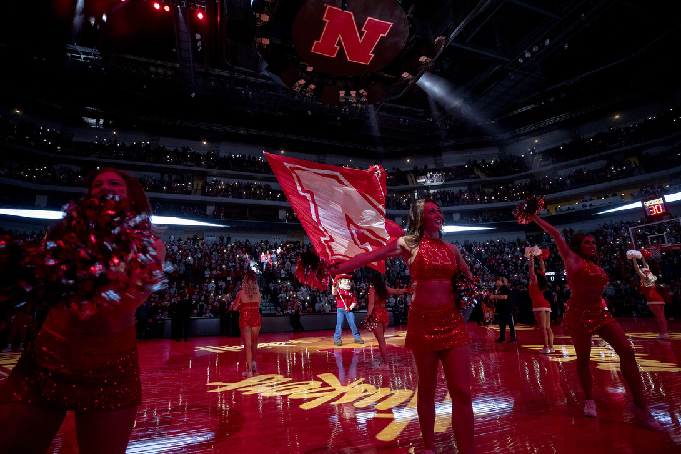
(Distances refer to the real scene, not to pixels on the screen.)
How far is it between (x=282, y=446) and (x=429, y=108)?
23.5 m

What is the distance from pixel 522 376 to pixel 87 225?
237 inches

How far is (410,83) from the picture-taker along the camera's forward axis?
14148 millimetres

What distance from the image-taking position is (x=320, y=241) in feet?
16.9

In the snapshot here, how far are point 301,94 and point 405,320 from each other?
40.1ft

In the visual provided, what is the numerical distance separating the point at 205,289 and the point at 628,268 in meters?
21.0

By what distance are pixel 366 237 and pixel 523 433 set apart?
3.34m

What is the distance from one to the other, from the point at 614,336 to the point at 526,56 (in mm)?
17674

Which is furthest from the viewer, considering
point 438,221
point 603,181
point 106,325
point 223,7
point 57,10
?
point 603,181

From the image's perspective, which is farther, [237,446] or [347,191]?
[347,191]

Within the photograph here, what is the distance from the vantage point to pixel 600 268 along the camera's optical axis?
12.6ft

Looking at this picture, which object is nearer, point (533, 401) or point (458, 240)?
point (533, 401)

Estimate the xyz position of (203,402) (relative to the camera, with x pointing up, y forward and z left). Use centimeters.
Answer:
(-236, 452, 185)

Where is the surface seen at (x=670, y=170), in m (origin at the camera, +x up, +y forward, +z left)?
(3.73, 22.03, -21.66)

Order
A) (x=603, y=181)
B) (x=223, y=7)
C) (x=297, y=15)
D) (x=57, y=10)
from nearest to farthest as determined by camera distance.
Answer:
(x=297, y=15) → (x=223, y=7) → (x=57, y=10) → (x=603, y=181)

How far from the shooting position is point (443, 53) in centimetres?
1712

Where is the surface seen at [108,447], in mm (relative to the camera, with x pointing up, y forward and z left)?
(-954, 1452, 1004)

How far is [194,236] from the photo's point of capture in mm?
24250

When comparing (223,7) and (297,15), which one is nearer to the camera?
(297,15)

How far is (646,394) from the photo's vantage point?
13.3ft

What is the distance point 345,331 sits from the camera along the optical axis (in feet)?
51.3

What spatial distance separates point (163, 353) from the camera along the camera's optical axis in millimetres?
9367

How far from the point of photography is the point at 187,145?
27703 millimetres
